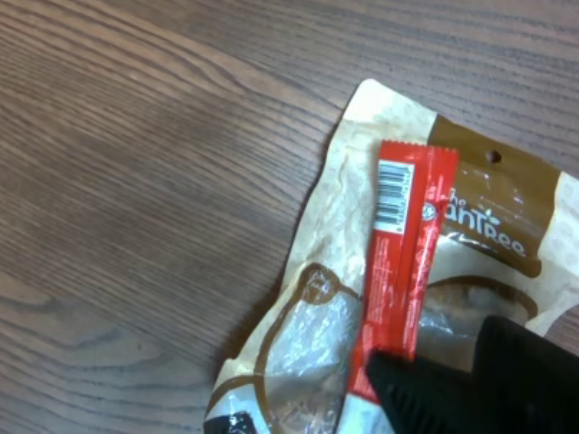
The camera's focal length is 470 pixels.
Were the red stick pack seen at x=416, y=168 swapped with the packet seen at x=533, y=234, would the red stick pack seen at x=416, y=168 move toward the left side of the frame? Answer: No.
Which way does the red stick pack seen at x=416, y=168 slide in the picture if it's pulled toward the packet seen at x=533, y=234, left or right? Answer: Right.
